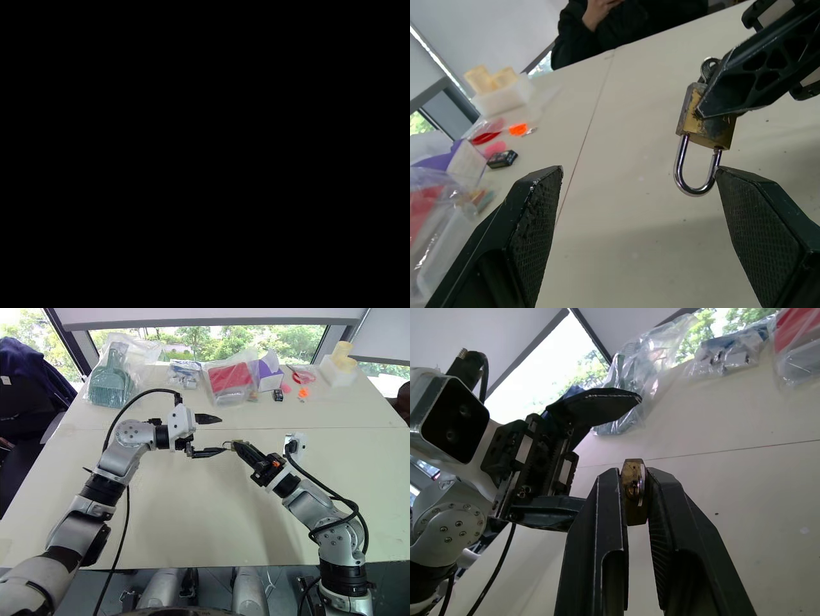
(1) What's farther from the viewpoint: the surface at column 757, row 44 or the surface at column 801, row 257?
Solution: The farther one is the surface at column 757, row 44.
(2) is the brass padlock @ column 706, row 122 more distant from the lens than the surface at column 493, row 85
Yes or no?
Solution: No
(3) Distance between the brass padlock @ column 706, row 122 and the surface at column 683, row 139 please
Solution: Somewhere around 0.012 meters.
(4) the camera and the surface at column 683, row 139 more than 0.3 meters apart? Yes or no?
Solution: No
(5) Which one is farther, camera-wise: the surface at column 627, row 25 or the surface at column 480, row 130?
Solution: The surface at column 627, row 25 is further.
(6) What depth does the camera see the surface at column 593, row 154 at?
Solution: I'd estimate 0.355 meters.
